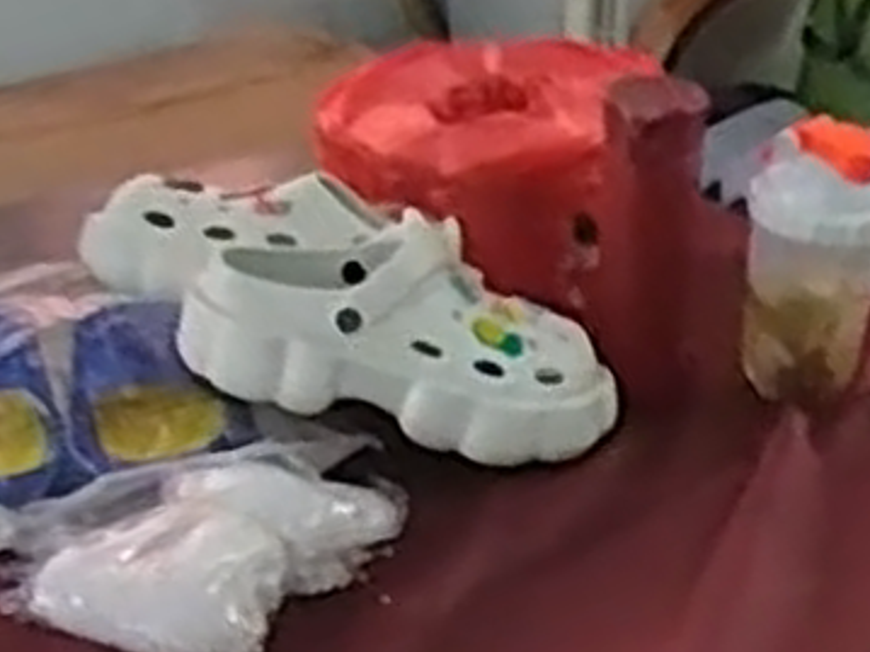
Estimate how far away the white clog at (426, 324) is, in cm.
110.6
